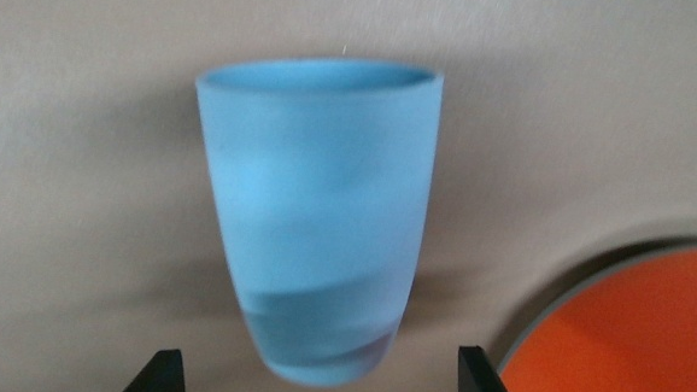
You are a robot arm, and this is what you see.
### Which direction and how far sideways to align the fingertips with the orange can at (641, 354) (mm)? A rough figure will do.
Right 111 mm.

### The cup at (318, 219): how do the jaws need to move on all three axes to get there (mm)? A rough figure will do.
Left 0 mm, up 50 mm, back 6 mm.

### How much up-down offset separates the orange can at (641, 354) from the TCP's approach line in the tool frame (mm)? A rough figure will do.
Up 2 mm.

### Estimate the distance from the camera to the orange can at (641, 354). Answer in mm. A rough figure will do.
160 mm.

